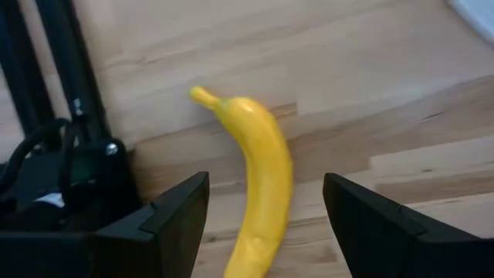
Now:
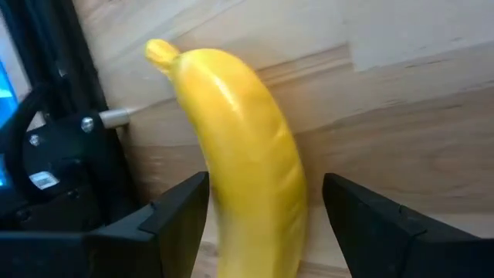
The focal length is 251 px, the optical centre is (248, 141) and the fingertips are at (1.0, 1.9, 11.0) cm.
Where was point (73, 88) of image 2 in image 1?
[91, 122]
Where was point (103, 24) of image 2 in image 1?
[121, 77]
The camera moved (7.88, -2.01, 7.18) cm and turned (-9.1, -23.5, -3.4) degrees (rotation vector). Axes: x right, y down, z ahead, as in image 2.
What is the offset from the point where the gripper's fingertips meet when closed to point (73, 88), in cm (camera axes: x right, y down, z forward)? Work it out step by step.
In image 1: (91, 122)
Lens distortion: small
With the camera's turn undone = (91, 122) rotated by (9.1, 23.5, 3.4) degrees = (211, 81)
Shift in x = 211 - 73 = 138 px
Pixels from centre = 211 - 248 = -37 px
Depth = (focal length × move right - pixels from centre × move ahead) / shift = (251 × 7.88 - (-37) × 7.18) / 138 = (1977.88 - (-265.66)) / 138 = 2243.54 / 138 = 16.3 cm
Right of the camera = (x - centre x) × depth / focal length = (73 - 248) × 16.3 / 251 = -11.4 cm
Down from the camera = (y - centre y) × depth / focal length = (88 - 141) × 16.3 / 251 = -3.4 cm
Offset = (right, down, depth) - fingertips = (-11.4, -3.4, 16.3) - (1.0, 1.9, 11.0) = (-12.4, -5.3, 5.3) cm
Between the fingers? no
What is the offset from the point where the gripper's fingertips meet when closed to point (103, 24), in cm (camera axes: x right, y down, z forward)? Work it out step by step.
In image 1: (121, 77)
Lens distortion: small
With the camera's turn undone = (121, 77) rotated by (9.1, 23.5, 3.4) degrees = (235, 37)
Shift in x = 235 - 103 = 132 px
Pixels from centre = 235 - 248 = -13 px
Depth = (focal length × move right - pixels from centre × move ahead) / shift = (251 × 7.88 - (-13) × 7.18) / 132 = (1977.88 - (-93.34)) / 132 = 2071.22 / 132 = 15.7 cm
Right of the camera ≈ -9.2 cm
Down from the camera ≈ -7.4 cm
Offset = (right, down, depth) - fingertips = (-9.2, -7.4, 15.7) - (1.0, 1.9, 11.0) = (-10.2, -9.3, 4.7) cm
Between the fingers? no
